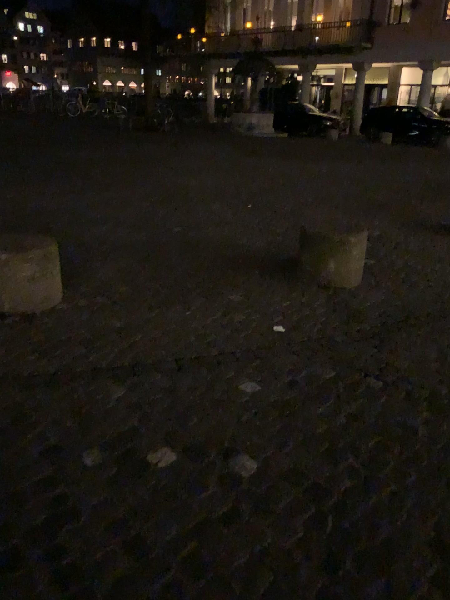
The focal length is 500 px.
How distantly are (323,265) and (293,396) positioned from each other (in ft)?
4.91

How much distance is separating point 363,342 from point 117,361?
54.7 inches

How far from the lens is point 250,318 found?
10.2ft

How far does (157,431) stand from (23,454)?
0.51 metres

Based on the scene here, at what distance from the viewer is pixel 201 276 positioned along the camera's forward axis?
373cm

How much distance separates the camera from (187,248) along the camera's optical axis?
434 centimetres

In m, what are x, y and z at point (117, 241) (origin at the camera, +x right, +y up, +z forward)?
(-0.97, 0.47, 4.48)

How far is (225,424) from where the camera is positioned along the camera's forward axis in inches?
82.0

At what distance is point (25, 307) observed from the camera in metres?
3.06

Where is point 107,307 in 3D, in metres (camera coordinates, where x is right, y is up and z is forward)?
(-0.75, -0.09, 3.20)

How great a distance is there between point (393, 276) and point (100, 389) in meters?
2.50

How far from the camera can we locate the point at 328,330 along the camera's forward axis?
300 cm

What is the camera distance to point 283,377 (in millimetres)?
2467

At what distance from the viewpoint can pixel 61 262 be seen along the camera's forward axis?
3.94 m

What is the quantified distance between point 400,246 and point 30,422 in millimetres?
3605

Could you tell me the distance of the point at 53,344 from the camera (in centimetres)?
274

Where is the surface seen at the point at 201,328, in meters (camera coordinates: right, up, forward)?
(-0.13, -0.21, 2.96)
